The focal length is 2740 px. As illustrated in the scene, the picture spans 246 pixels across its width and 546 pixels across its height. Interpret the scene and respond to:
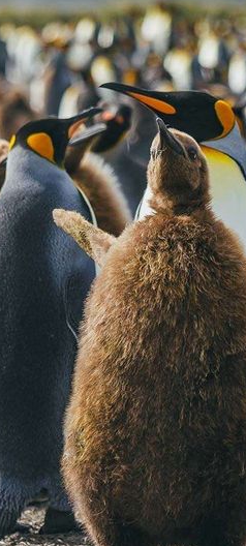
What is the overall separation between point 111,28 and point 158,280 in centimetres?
7280

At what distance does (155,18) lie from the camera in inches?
2965

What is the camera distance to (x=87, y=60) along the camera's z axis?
165 ft

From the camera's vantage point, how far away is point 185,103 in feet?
30.7

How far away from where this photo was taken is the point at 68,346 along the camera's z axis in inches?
369

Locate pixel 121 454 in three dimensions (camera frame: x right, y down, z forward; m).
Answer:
(0.00, 0.47, 7.07)

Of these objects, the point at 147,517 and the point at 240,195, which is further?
the point at 240,195

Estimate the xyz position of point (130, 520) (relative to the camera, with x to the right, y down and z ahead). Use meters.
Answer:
(0.02, 0.65, 7.18)

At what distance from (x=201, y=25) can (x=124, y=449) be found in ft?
238

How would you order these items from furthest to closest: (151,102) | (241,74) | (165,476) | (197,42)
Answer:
(197,42)
(241,74)
(151,102)
(165,476)

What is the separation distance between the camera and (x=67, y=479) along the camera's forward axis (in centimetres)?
746

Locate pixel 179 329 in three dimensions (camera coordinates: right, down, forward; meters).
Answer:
(0.15, 0.15, 7.10)

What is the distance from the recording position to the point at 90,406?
7227mm

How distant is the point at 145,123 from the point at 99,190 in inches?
267

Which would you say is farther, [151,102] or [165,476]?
[151,102]

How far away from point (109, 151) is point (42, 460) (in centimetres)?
709

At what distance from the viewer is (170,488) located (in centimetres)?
702

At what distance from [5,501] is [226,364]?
2.31 metres

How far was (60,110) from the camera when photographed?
33.8 meters

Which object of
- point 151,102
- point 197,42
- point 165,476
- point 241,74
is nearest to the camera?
point 165,476

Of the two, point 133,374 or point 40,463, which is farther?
point 40,463

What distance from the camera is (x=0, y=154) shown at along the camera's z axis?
1055cm

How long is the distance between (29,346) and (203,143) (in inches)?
41.2
